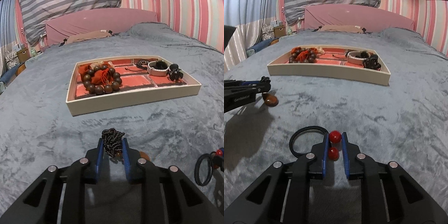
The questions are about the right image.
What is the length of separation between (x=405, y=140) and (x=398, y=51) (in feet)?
2.301

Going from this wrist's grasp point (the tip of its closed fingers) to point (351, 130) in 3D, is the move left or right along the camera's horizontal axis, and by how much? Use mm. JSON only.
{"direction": "right", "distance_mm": 24}

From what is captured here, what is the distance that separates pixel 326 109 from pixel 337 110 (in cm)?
1.9

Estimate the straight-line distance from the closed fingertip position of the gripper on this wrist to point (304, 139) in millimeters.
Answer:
42

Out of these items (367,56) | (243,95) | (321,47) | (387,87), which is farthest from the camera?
(321,47)

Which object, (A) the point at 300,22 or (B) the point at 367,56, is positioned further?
(A) the point at 300,22

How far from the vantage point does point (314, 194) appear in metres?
0.090

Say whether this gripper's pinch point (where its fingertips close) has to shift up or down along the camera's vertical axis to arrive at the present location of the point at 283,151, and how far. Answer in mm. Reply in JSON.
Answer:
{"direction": "down", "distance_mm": 18}

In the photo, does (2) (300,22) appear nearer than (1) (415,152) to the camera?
No

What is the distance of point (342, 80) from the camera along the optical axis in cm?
23.7

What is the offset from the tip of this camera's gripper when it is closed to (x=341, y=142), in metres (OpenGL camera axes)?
(0.008, -0.007, -0.009)

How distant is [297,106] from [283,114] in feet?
0.091

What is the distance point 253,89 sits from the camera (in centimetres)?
11.3

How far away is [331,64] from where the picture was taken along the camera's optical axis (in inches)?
8.69

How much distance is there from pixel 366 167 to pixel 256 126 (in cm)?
17.3

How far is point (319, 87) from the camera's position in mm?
213

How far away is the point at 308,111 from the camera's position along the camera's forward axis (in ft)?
0.551

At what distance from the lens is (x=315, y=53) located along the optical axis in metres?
0.319

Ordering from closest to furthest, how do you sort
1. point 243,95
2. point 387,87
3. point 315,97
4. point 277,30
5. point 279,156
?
point 243,95 → point 279,156 → point 315,97 → point 387,87 → point 277,30

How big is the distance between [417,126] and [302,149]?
0.195 meters

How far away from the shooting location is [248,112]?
6.31 inches

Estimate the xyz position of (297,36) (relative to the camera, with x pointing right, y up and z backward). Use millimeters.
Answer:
(-408, 803, -873)

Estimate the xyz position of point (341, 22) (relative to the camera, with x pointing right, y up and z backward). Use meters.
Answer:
(0.094, 1.509, -1.314)

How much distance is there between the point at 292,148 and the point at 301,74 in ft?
0.622

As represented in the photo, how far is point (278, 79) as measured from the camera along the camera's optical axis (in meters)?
0.241

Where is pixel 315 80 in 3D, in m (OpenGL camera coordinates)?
(-0.048, 0.071, -0.232)

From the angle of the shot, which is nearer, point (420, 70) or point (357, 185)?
point (357, 185)
